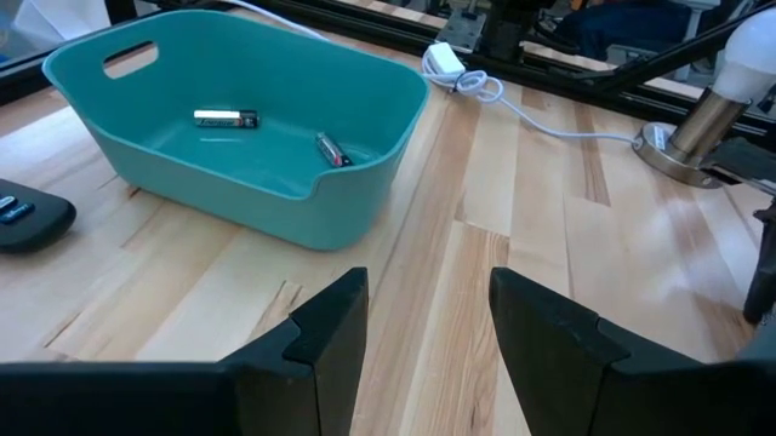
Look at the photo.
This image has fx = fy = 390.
remaining end effector advance to the teal bin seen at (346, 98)?
Approximately 21.9 cm

Check whether the end effector's approach axis comes within 4.3 cm of the teal bin.
No

Distance and direction, both horizontal and vertical, from the gripper's aim to the black-and-copper battery seen at (209, 119)?
Left: 15.8 cm, up: 2.6 cm

how much to nudge the hand left or right for the black remote
Left: 20.4 cm

Tell me whether the jaws would still fall short of the black-and-copper battery seen at (209, 119) once pushed 9.3 cm along their axis.
Yes

Say the depth of the black remote.
Approximately 21.2 cm

